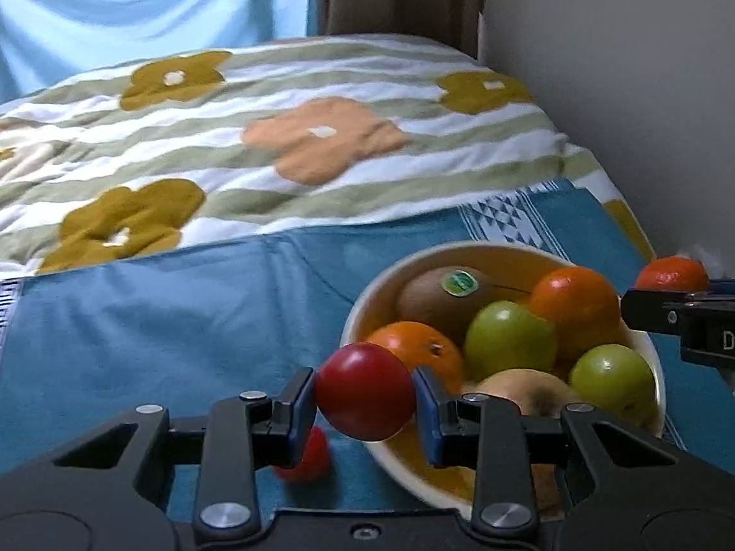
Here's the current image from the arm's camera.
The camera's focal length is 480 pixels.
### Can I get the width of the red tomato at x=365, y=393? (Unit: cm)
3.0

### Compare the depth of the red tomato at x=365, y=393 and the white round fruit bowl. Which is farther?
white round fruit bowl

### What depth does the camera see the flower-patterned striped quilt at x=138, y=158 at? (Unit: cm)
78.3

